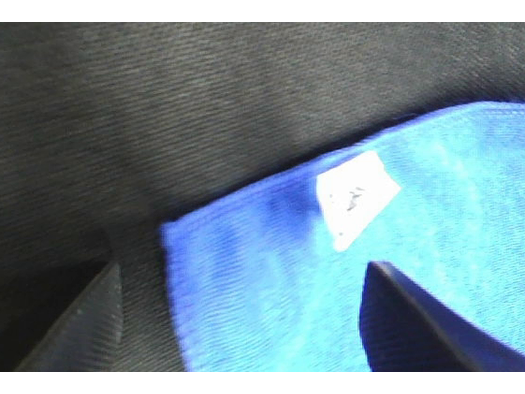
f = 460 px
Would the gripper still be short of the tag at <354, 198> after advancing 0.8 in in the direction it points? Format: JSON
{"value": true}
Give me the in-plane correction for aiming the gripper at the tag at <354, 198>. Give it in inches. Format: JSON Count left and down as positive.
{"left_in": -1.5, "down_in": -0.5}
